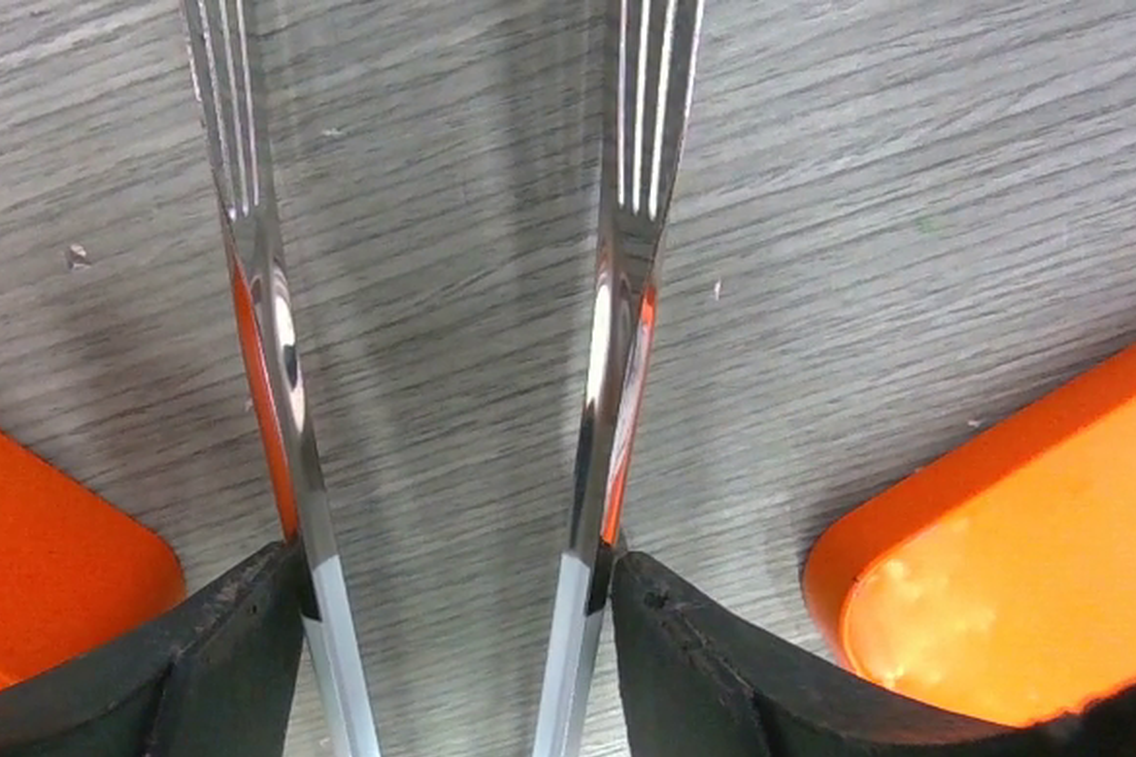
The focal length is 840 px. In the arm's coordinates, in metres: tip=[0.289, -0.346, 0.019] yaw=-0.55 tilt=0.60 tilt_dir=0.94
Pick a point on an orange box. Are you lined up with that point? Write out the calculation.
Orange box: at (1065, 563)
Going straight down, the gripper lands at: (453, 564)
Gap right in the picture ≈ 0.113 m
Gap up in the picture ≈ 0.000 m
Picture right, in the arm's axes = (cos(yaw), sin(yaw)) = (cos(-0.55), sin(-0.55)) = (0.853, -0.523)
Picture up, in the arm's axes = (-sin(yaw), cos(yaw)) = (0.523, 0.853)
Move = gap right * picture right + gap up * picture up = 0.113 * (0.853, -0.523) + 0.000 * (0.523, 0.853) = (0.096, -0.059) m
Goal = tip + move = (0.289, -0.346) + (0.096, -0.059) = (0.385, -0.405) m
Distance to move = sqrt(0.096^2 + (-0.059)^2) = 0.113 m
Lined up (within 0.02 m)? 0.113 >= 0.02, so no
